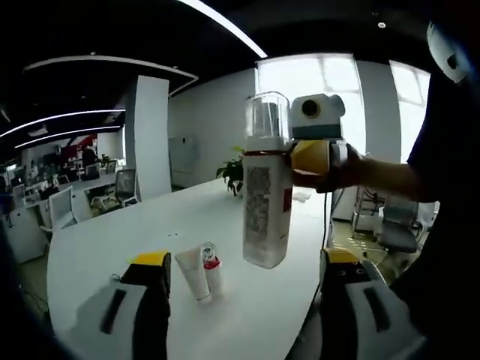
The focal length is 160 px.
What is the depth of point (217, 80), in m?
2.760
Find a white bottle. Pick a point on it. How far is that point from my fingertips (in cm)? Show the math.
Where the fingertips would meet: at (239, 241), depth: about 12.4 cm
White bottle: at (267, 172), depth: about 9.3 cm
Forward = object depth - fingertip depth = 9.3 - 12.4 = -3.1 cm
Right of the fingertips: about 1.7 cm
Down from the fingertips: about -5.5 cm
Distance = sqrt(forward^2 + right^2 + down^2) = sqrt((-3.1)^2 + 1.7^2 + (-5.5)^2) = 6.5 cm
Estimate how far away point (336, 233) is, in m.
1.813
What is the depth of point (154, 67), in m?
1.948
